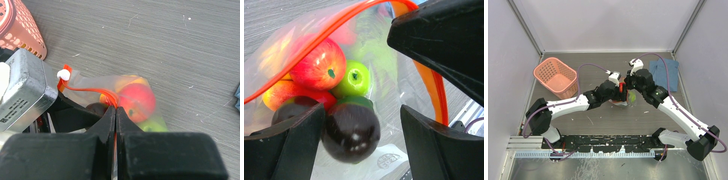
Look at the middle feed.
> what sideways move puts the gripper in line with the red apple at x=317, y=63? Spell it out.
two inches to the left
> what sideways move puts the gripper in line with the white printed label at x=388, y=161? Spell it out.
two inches to the right
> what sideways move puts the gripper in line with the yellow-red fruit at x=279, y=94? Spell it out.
four inches to the left
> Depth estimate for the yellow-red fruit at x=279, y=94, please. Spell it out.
eight inches
